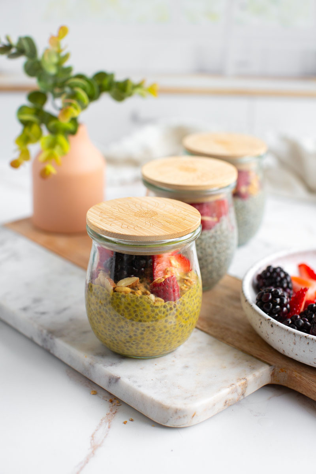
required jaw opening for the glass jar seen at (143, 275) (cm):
7
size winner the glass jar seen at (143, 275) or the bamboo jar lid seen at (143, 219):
glass jar
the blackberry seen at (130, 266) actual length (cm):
3
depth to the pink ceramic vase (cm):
64
